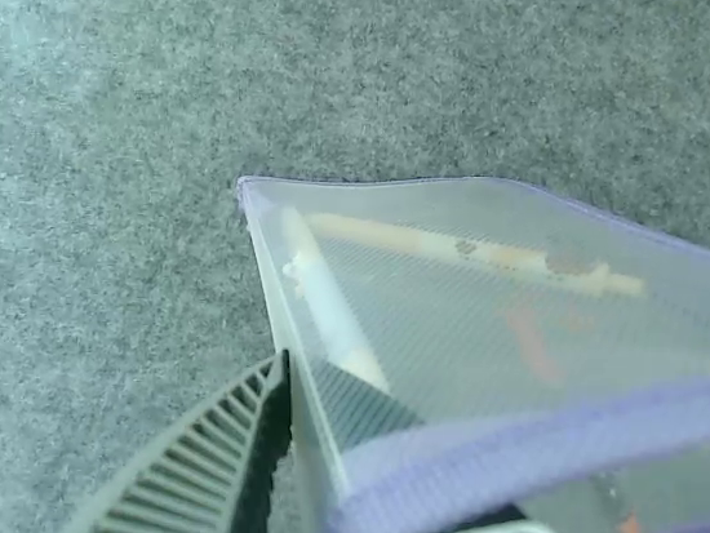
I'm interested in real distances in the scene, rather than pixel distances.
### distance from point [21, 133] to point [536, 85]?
24.3cm.

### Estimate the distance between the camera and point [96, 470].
24.4cm.

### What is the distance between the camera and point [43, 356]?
24.3cm.

